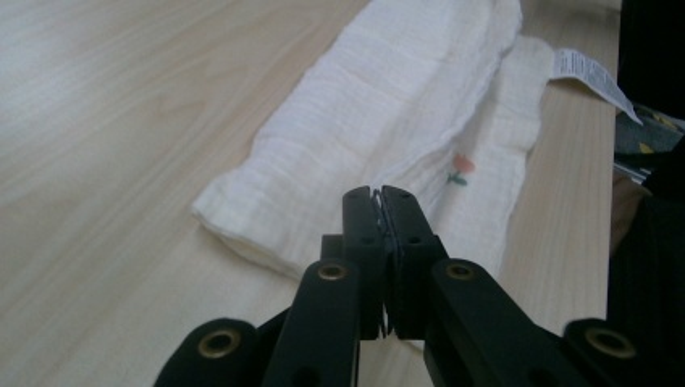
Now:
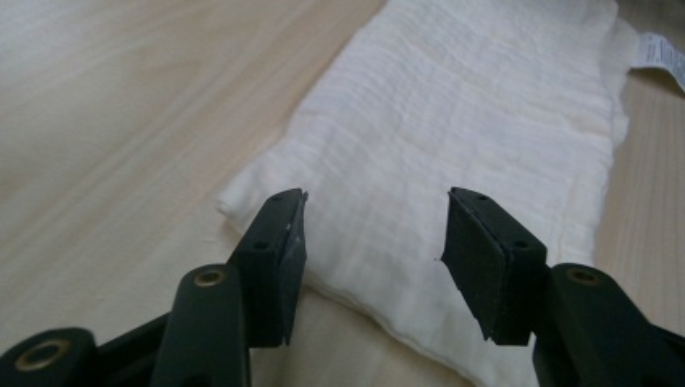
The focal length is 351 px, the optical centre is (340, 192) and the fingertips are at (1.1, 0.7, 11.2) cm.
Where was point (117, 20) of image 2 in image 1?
[138, 76]
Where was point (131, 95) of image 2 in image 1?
[154, 131]
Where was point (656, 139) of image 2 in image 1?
[571, 136]
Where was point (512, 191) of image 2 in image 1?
[437, 189]
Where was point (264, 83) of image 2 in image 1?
[254, 113]
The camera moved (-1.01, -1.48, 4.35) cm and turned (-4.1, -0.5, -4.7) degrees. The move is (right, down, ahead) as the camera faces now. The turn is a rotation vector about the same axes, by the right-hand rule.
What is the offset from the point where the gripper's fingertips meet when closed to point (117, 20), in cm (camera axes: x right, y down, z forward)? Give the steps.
Match in image 1: (138, 76)
Lens distortion: small
With the camera's turn undone = (138, 76) rotated by (4.1, 0.5, 4.7) degrees = (148, 31)
Parallax in x = 148 - 117 = 31 px
Pixels from centre = 148 - 340 = -192 px
Depth = (focal length × move right - pixels from centre × move ahead) / parallax = (351 × (-1.01) - (-192) × 4.35) / 31 = (-354.51 - (-835.2)) / 31 = 480.69 / 31 = 15.5 cm
Right of the camera ≈ -10.0 cm
Down from the camera ≈ -7.7 cm
Offset = (right, down, depth) - fingertips = (-10.0, -7.7, 15.5) - (1.1, 0.7, 11.2) = (-11.1, -8.4, 4.3) cm
Would closing now pinch that exact spot? no
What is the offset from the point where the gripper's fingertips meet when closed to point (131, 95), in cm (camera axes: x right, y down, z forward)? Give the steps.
Match in image 1: (154, 131)
Lens distortion: small
With the camera's turn undone = (154, 131) rotated by (4.1, 0.5, 4.7) degrees = (162, 90)
Parallax in x = 162 - 131 = 31 px
Pixels from centre = 162 - 340 = -178 px
Depth = (focal length × move right - pixels from centre × move ahead) / parallax = (351 × (-1.01) - (-178) × 4.35) / 31 = (-354.51 - (-774.3)) / 31 = 419.79 / 31 = 13.5 cm
Right of the camera = (x - centre x) × depth / focal length = (131 - 340) × 13.5 / 351 = -8.0 cm
Down from the camera = (y - centre y) × depth / focal length = (95 - 192) × 13.5 / 351 = -3.7 cm
Offset = (right, down, depth) - fingertips = (-8.0, -3.7, 13.5) - (1.1, 0.7, 11.2) = (-9.1, -4.4, 2.3) cm
Would closing now pinch that exact spot? no
